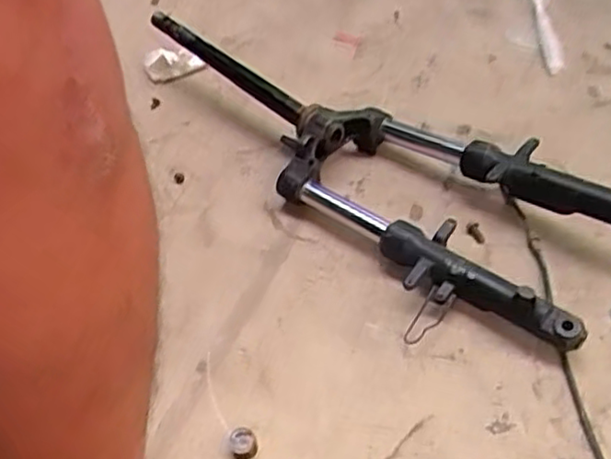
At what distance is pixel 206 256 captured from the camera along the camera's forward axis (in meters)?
0.777

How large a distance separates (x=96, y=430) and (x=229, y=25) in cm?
85.6

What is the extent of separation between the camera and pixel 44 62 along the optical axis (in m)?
0.200

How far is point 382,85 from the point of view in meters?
0.940

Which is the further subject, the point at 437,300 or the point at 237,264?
the point at 237,264

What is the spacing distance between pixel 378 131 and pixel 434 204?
10.7 cm

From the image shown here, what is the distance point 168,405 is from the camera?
64.6 centimetres

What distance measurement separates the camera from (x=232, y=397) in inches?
25.28

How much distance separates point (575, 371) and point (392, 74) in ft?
1.504

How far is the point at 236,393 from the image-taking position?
0.647 meters

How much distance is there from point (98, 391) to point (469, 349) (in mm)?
427

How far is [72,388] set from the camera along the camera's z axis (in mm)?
287

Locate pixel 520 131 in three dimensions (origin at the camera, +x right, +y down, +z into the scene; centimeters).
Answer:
(29.9, -13.7, 95.5)

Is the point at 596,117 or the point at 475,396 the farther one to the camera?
the point at 596,117

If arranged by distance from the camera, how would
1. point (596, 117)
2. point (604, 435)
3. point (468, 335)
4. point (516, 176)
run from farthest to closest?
point (596, 117) → point (516, 176) → point (468, 335) → point (604, 435)

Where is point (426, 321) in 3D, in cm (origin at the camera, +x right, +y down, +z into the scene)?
(12.0, 9.1, 67.4)

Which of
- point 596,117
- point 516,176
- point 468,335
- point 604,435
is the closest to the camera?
point 604,435

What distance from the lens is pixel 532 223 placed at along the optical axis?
0.753 meters

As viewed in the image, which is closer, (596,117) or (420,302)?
(420,302)

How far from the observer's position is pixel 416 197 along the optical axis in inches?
31.18

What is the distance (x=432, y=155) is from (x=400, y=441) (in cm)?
35.9

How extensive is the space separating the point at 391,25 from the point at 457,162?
1.308 ft

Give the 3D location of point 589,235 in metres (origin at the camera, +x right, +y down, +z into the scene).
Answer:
(0.306, 0.006, 0.735)
